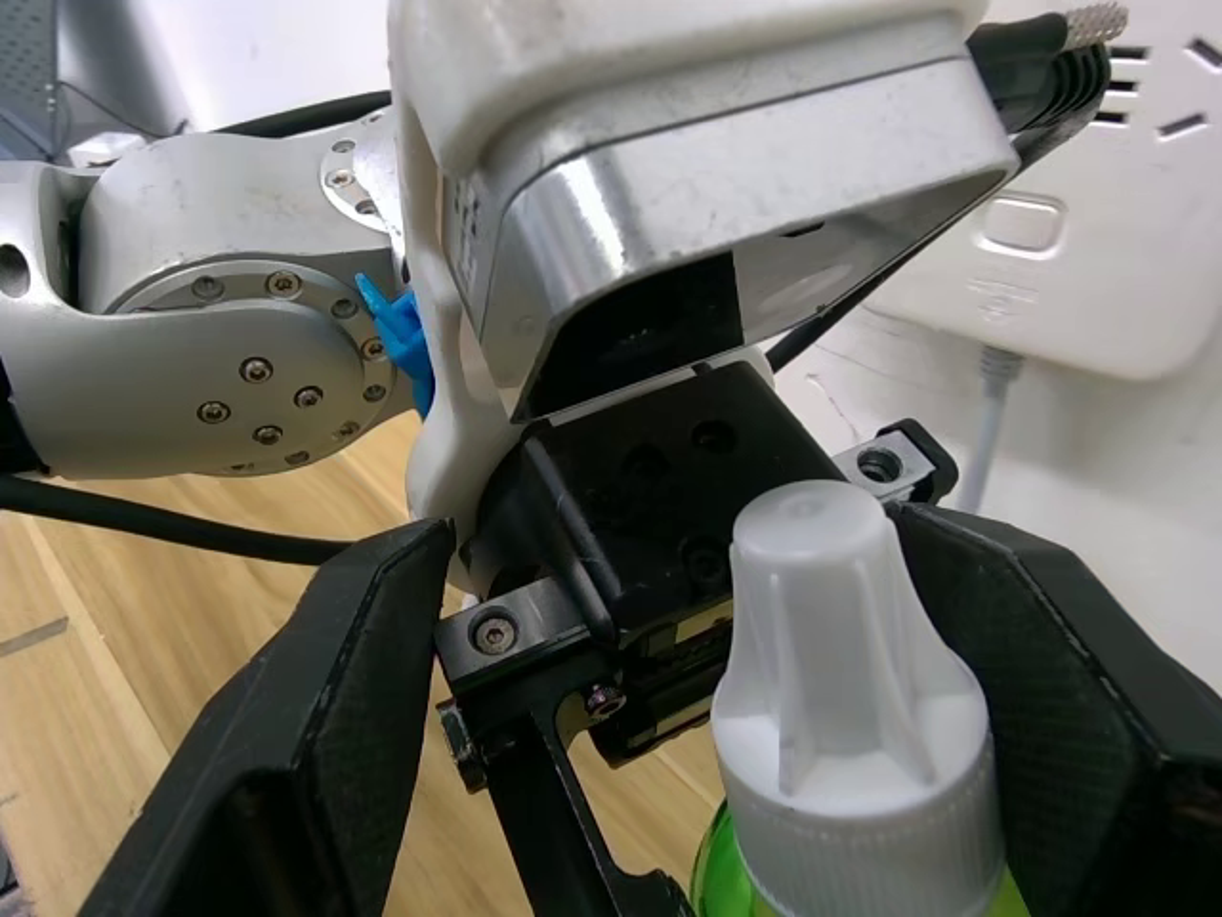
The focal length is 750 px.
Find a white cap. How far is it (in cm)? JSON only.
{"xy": [839, 648], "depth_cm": 6.8}
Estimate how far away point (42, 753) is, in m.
0.293
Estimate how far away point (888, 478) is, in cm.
11.6
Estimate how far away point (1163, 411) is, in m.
0.219
